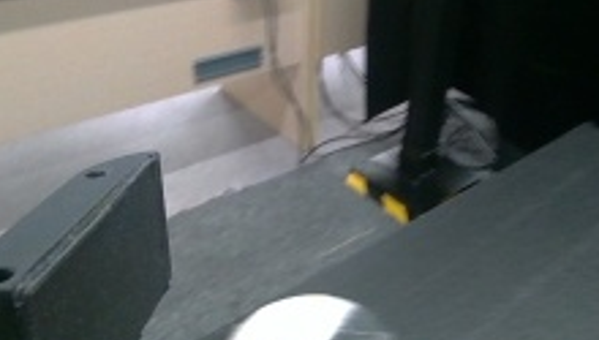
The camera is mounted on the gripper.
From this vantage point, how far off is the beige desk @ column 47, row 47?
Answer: Close to 1494 millimeters.
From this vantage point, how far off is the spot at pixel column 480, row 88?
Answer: Close to 1666 millimeters.
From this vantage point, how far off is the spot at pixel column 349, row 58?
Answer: Close to 2286 millimeters.
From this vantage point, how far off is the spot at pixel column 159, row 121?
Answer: Close to 2405 millimeters.
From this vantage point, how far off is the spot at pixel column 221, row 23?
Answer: Close to 1759 millimeters.
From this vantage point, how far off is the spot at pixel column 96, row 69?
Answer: Close to 1595 millimeters.
